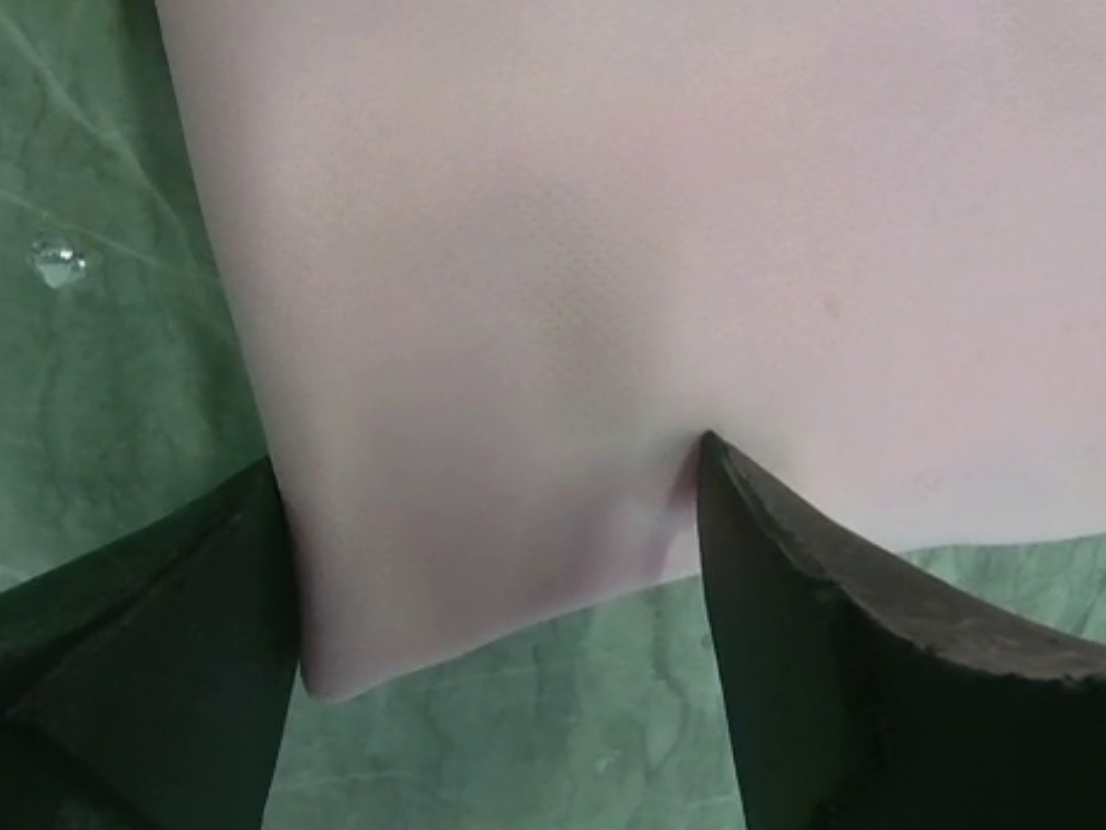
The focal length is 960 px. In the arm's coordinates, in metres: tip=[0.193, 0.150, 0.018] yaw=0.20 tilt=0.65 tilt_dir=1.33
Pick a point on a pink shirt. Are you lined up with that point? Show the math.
Pink shirt: at (824, 117)
Spot straight below the gripper: (505, 461)
Offset right in the picture ≈ 0.050 m
Offset up in the picture ≈ 0.052 m
Picture right, in the arm's axes = (cos(yaw), sin(yaw)) = (cos(0.20), sin(0.20)) = (0.980, 0.199)
Picture up, in the arm's axes = (-sin(yaw), cos(yaw)) = (-0.199, 0.980)
Move = offset right × picture right + offset up × picture up = 0.050 × (0.980, 0.199) + 0.052 × (-0.199, 0.980) = (0.039, 0.061) m
New position = tip + move = (0.193, 0.150) + (0.039, 0.061) = (0.232, 0.211) m
Distance to move = √(0.039² + 0.061²) = 0.072 m
Lined up (within 0.02 m)? 0.072 ≥ 0.02, so no
